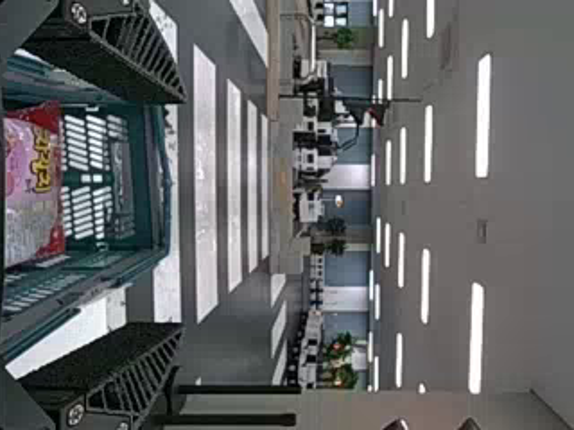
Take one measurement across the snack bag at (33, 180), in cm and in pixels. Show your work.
Real span: about 16.6 cm
Endpoints: (33, 108), (35, 259)
Span in pixels = sqrt((35 - 33)^2 + (259 - 108)^2) = 151 px
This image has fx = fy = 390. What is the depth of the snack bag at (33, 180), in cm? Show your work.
Depth = focal length * real span / span in pixels = 390 * 16.6 / 151 = 42.9 cm
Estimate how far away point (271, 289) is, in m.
6.91
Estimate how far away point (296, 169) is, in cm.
928.4
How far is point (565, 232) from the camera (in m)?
2.64
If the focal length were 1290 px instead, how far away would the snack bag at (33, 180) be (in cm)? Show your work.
Depth = focal length * real span / span in pixels = 1290 * 16.6 / 151 = 141.8 cm
